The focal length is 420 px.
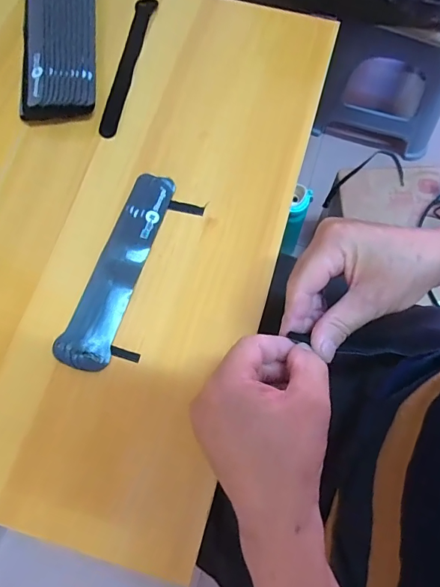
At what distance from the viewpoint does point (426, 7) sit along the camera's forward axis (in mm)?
669

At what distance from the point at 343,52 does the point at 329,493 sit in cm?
80.7

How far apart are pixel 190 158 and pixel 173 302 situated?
0.543 feet

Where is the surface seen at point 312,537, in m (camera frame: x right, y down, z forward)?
(0.051, 0.133, 0.226)

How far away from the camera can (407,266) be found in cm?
28.3

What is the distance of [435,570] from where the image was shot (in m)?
0.262

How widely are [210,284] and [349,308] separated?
14.7 cm

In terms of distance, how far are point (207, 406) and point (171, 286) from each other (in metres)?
0.170

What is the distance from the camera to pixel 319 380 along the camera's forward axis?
0.865 ft

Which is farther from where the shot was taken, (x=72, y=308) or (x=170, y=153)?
(x=170, y=153)

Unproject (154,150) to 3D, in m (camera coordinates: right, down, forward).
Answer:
(-0.071, -0.155, 0.463)

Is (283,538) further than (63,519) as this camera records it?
No

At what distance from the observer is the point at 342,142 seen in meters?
1.041

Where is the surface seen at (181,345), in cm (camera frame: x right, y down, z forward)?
(-3.5, 4.7, 38.3)

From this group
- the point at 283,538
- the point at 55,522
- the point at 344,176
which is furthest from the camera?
the point at 344,176

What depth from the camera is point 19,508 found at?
0.333m

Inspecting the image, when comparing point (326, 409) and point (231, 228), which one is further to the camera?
point (231, 228)

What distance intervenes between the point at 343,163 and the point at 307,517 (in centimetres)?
97.9

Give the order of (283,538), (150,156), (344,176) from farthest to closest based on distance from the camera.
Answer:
(344,176)
(150,156)
(283,538)

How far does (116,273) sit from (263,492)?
0.247m

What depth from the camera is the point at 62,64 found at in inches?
17.90

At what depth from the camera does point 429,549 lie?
0.892 feet

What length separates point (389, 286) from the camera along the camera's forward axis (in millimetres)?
285
